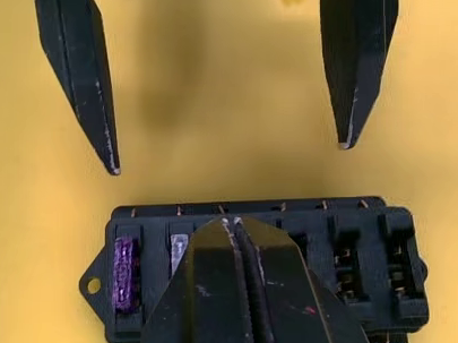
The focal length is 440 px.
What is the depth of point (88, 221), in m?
0.154
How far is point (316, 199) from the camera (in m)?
0.148
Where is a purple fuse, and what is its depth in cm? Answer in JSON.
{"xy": [127, 290], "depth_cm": 11.8}
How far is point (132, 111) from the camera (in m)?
0.167
